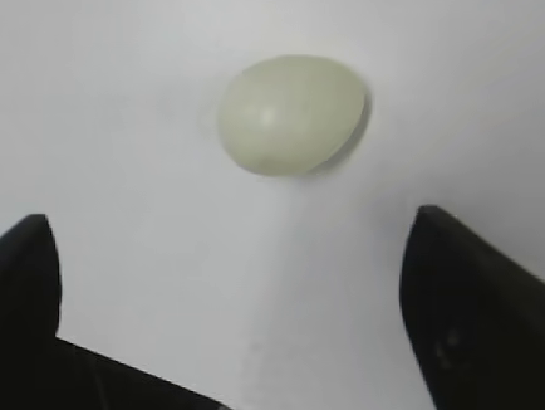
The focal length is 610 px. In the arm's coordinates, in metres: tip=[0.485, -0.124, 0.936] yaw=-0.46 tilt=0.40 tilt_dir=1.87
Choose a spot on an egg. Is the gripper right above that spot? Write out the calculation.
Egg: at (289, 115)
Where the gripper would land: (313, 158)
Error right in the image ~ -0.009 m
Error up in the image ~ 0.017 m
Image right, in the arm's axes = (cos(yaw), sin(yaw)) = (cos(-0.46), sin(-0.46)) = (0.896, -0.444)
Image up, in the arm's axes = (-sin(yaw), cos(yaw)) = (0.444, 0.896)
Move = error right * image right + error up * image up = -0.009 * (0.896, -0.444) + 0.017 * (0.444, 0.896) = (-0.001, 0.019) m
Target = tip + move = (0.485, -0.124) + (-0.001, 0.019) = (0.484, -0.105) m
Distance to move = sqrt((-0.001)**2 + 0.019**2) = 0.019 m
Lined up (within 0.02 m)? 0.019 < 0.02, so yes
